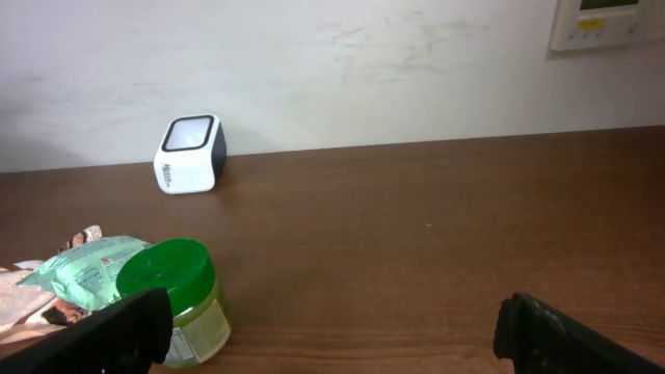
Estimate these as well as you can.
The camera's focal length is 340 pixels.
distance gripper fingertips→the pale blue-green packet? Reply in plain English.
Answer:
Distance from the fingertips to the pale blue-green packet: 29.4 cm.
